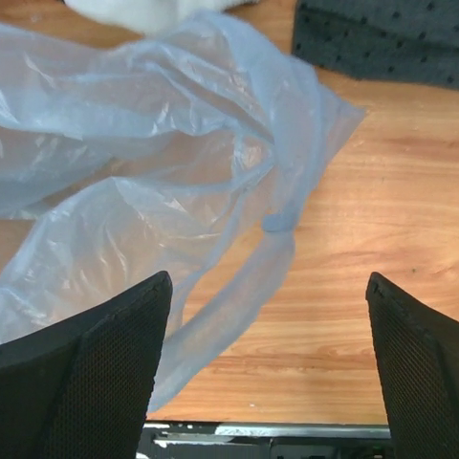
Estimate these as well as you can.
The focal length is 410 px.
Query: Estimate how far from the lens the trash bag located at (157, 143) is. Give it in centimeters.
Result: Roughly 30.8 cm.
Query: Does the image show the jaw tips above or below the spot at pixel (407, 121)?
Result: Below.
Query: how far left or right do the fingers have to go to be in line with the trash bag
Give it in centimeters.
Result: 9.0 cm to the left.
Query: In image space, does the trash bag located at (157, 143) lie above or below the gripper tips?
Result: Above.
